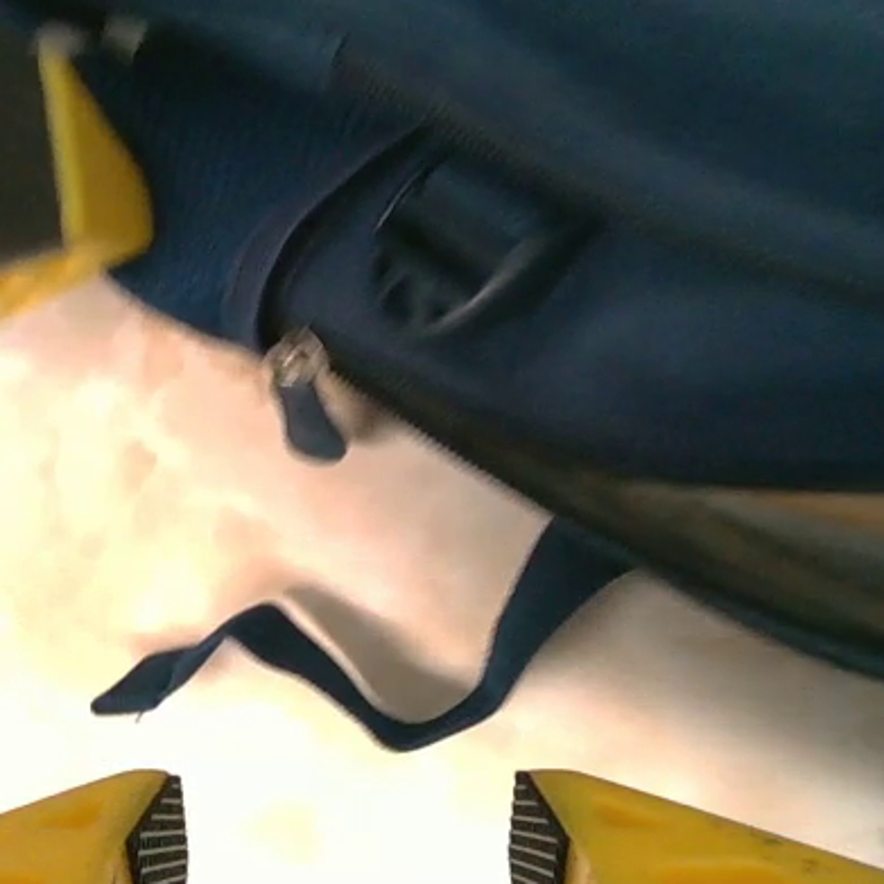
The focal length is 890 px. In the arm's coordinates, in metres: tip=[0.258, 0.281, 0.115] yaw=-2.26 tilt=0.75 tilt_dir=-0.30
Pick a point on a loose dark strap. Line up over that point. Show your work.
Loose dark strap: pixel (403, 735)
Spot straight below the gripper: (511, 750)
Gap right in the image ≈ -0.023 m
Gap up in the image ≈ 0.003 m
Image right, in the arm's axes = (cos(yaw), sin(yaw)) = (cos(-2.26), sin(-2.26)) = (-0.636, -0.772)
Image up, in the arm's axes = (-sin(yaw), cos(yaw)) = (0.772, -0.636)
Move = gap right * image right + gap up * image up = -0.023 * (-0.636, -0.772) + 0.003 * (0.772, -0.636) = (0.017, 0.016) m
Goal = tip + move = (0.258, 0.281) + (0.017, 0.016) = (0.275, 0.297) m
Distance to move = sqrt(0.017^2 + 0.016^2) = 0.023 m
Already lined up (within 0.02 m)? 0.023 >= 0.02, so no
